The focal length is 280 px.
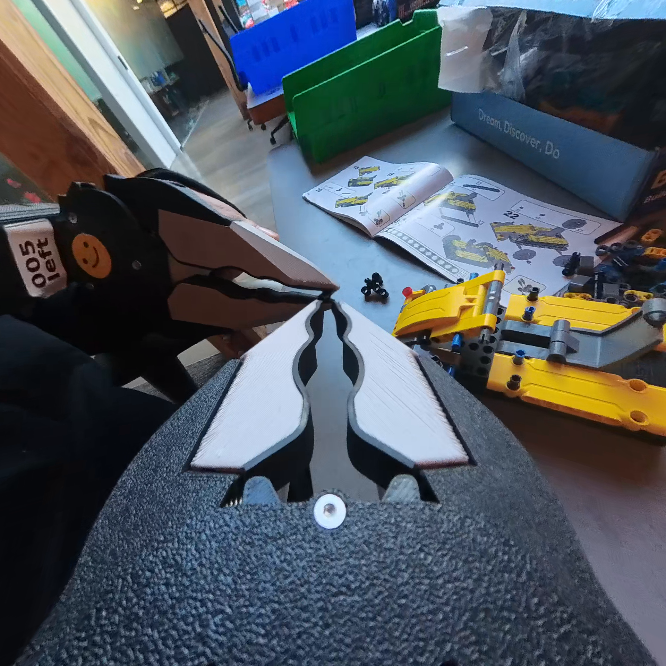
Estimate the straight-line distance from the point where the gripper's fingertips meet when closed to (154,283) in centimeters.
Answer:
10.6

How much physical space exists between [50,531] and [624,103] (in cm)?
54.7

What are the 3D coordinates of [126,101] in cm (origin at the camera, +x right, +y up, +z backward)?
(-262.9, 294.2, -355.1)

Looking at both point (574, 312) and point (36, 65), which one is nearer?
point (574, 312)

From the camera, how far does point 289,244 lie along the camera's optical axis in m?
0.371

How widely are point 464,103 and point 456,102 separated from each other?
25 mm

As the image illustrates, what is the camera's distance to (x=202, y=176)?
3.349m

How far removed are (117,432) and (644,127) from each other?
55.1cm

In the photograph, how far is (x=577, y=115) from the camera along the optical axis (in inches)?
11.09

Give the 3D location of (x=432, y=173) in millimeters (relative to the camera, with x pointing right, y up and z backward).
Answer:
(119, 192, -336)

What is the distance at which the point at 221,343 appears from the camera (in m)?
1.124

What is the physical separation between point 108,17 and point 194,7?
146.6 centimetres

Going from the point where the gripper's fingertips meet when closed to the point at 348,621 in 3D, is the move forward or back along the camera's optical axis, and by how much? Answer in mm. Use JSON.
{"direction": "back", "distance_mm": 113}

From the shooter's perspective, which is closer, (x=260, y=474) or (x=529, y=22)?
(x=260, y=474)

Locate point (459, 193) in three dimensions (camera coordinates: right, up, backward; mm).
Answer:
(136, 150, -301)

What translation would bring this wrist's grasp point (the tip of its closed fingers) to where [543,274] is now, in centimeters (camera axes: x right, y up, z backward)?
(16.7, 3.3, -6.9)

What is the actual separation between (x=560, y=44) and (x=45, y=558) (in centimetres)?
51.3

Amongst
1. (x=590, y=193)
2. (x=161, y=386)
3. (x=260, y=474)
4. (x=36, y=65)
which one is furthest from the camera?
(x=36, y=65)

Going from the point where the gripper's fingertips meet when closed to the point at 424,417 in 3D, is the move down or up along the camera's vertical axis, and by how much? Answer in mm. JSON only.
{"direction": "down", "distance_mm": 37}

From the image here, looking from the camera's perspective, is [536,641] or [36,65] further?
[36,65]

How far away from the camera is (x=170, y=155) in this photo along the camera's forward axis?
4252 millimetres

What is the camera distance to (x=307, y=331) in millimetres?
111

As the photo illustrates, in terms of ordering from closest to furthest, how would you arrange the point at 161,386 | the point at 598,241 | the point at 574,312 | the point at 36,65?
the point at 574,312 → the point at 598,241 → the point at 161,386 → the point at 36,65

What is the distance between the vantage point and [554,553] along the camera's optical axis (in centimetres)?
5.0

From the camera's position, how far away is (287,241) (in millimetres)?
377

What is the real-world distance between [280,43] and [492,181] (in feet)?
2.136

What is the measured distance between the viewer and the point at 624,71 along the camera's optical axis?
0.773 feet
